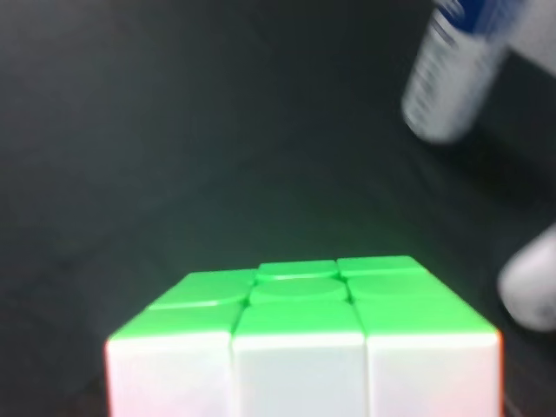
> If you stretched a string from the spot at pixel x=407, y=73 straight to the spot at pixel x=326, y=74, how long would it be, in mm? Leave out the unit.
66
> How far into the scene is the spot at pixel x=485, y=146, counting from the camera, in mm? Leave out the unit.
391
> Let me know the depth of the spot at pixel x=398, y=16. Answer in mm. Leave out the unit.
463
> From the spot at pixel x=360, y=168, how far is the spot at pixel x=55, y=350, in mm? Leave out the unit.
230
